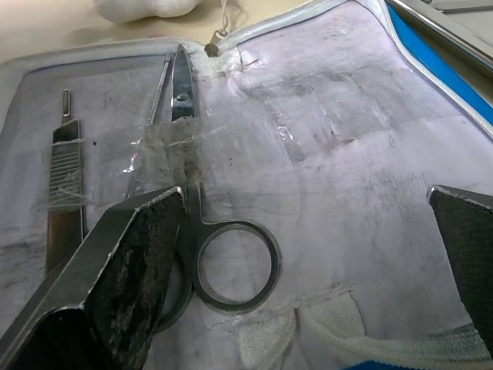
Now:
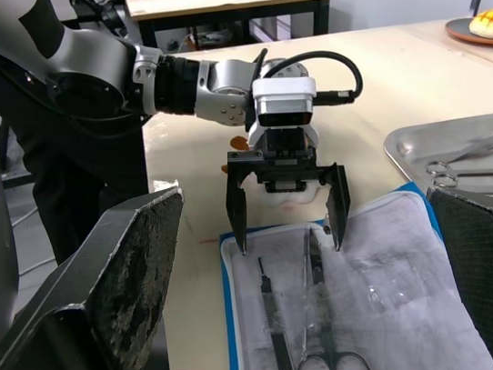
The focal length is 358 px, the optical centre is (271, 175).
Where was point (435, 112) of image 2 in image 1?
out of view
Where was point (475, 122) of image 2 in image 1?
out of view
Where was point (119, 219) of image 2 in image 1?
on the gripper
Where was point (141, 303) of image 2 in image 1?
on the gripper
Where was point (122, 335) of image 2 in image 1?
on the gripper
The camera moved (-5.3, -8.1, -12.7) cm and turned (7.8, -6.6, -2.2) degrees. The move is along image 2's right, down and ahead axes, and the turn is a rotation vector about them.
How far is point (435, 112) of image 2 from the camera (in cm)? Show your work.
Match in image 1: out of view, so can't triangulate
Estimated depth ≈ 46.6 cm
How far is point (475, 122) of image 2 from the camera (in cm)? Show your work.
Match in image 1: out of view, so can't triangulate
Estimated depth ≈ 40.3 cm
